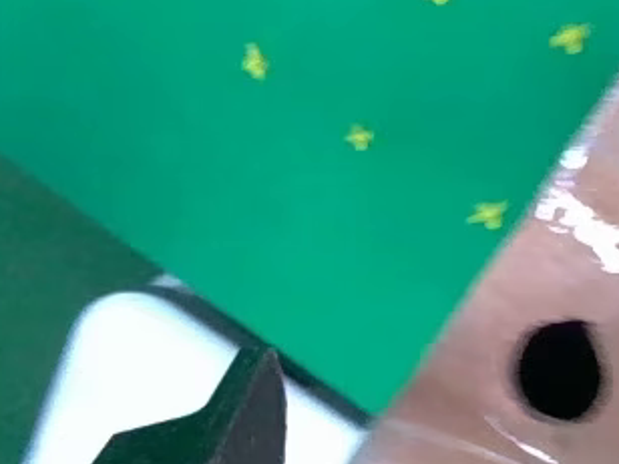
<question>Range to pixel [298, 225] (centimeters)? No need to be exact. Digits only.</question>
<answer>48</answer>
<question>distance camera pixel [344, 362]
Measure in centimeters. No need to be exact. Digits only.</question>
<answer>49</answer>
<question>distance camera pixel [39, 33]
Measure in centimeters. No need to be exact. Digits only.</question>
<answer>53</answer>
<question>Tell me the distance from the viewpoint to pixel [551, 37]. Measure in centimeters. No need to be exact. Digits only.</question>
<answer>39</answer>
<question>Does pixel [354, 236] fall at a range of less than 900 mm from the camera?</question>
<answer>Yes.</answer>
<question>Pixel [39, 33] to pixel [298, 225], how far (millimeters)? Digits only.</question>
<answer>177</answer>
